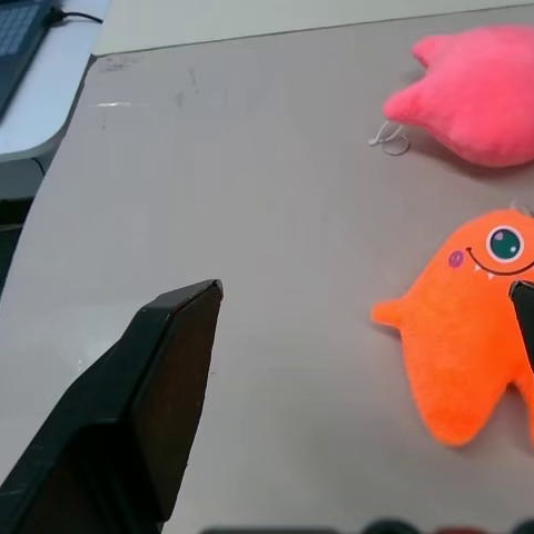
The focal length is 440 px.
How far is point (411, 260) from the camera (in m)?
0.246
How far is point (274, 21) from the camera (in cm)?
37.1
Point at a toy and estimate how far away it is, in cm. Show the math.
Position in the image: (495, 323)
Edge pixels: (459, 446), (506, 209)
Size in pixels = √((506 - 459)² + (446 - 209)²) = 242 px
Actual size ≈ 10.9 cm
Depth = focal length · actual size / size in pixels = 440 · 10.9 / 242 = 19.8 cm
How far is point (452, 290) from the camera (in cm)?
19.3
